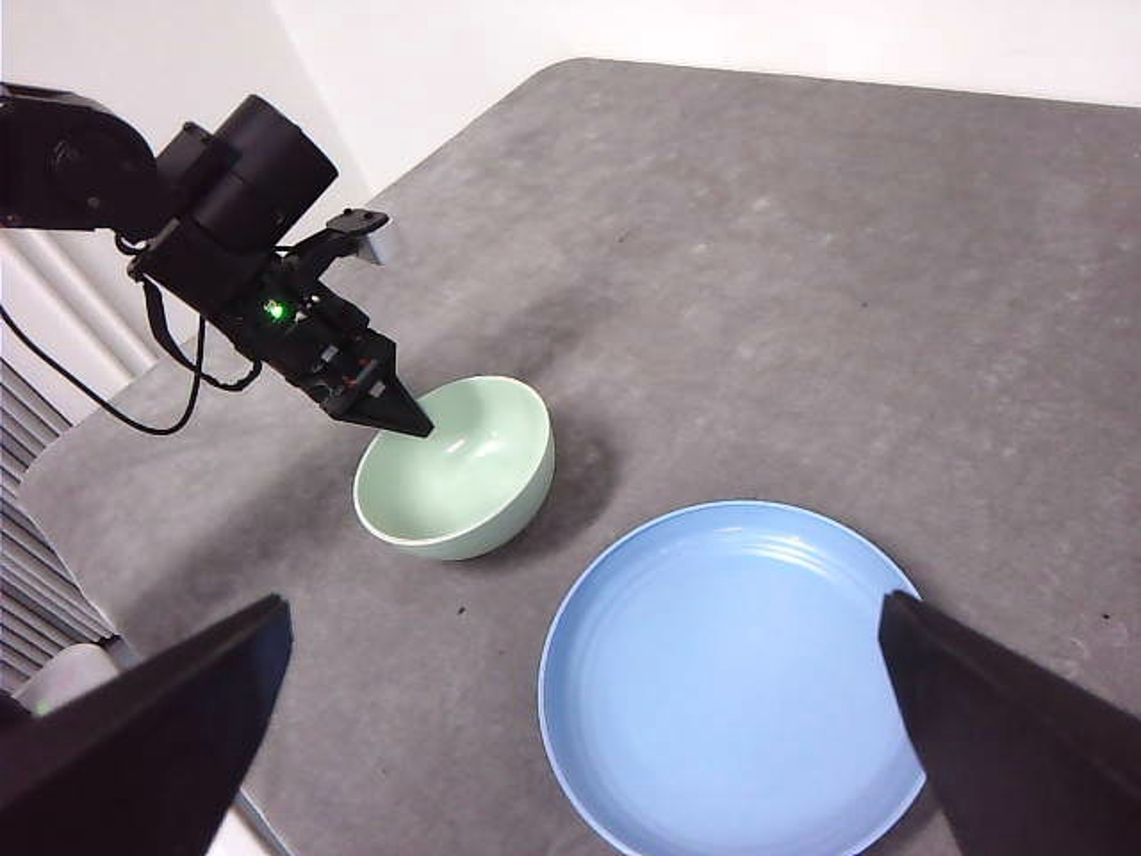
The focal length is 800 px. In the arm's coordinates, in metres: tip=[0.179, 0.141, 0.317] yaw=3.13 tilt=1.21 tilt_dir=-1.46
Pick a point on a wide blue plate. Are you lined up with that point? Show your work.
Wide blue plate: pixel (730, 678)
Where the gripper would land if it went straight down: below the image
Offset right in the image ≈ -0.011 m
Offset up in the image ≈ 0.145 m
Image right, in the arm's axes = (cos(yaw), sin(yaw)) = (cos(3.13), sin(3.13)) = (-1.000, 0.012)
Image up, in the arm's axes = (-sin(yaw), cos(yaw)) = (-0.012, -1.000)
Move = offset right × image right + offset up × image up = -0.011 × (-1.000, 0.012) + 0.145 × (-0.012, -1.000) = (0.009, -0.145) m
Goal = tip + move = (0.179, 0.141) + (0.009, -0.145) = (0.188, -0.004) m
Length of the move = √(0.009² + (-0.145)²) = 0.145 m
Lined up (within 0.02 m)? 0.145 ≥ 0.02, so no
